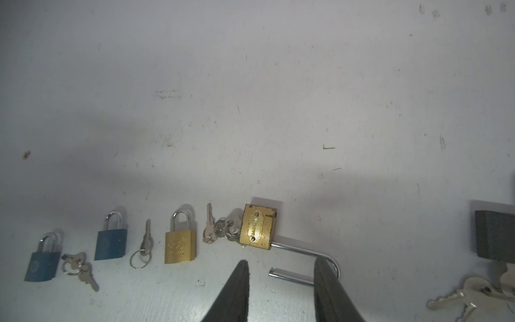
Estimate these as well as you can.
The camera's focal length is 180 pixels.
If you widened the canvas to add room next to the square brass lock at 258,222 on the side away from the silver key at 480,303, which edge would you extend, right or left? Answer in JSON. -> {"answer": "left"}
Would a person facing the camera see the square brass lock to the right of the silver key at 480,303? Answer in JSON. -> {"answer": "yes"}
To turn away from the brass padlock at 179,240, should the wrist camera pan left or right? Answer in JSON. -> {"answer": "right"}
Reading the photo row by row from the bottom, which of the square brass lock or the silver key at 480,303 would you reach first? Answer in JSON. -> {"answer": "the silver key"}
